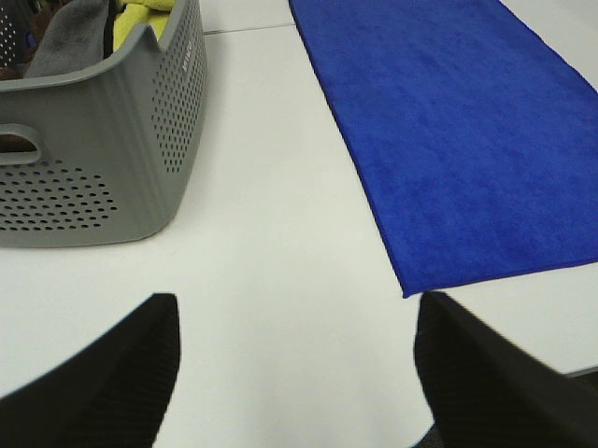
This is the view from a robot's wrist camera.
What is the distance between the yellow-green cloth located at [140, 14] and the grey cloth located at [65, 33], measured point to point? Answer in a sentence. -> distance from the yellow-green cloth located at [140, 14] to the grey cloth located at [65, 33] is roughly 7.6 cm
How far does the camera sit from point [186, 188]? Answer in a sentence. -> The distance from the camera to point [186, 188] is 48.6 cm.
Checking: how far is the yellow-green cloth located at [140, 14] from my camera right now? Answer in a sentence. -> Along the camera's viewing axis, the yellow-green cloth located at [140, 14] is 46.2 cm out.
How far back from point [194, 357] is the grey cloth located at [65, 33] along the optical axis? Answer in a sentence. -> Depth-wise, the grey cloth located at [65, 33] exceeds point [194, 357] by 9.0 cm.
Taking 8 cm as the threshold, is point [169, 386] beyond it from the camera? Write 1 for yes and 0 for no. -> 1
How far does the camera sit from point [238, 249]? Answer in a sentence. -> The distance from the camera to point [238, 249] comes out to 43.6 cm.
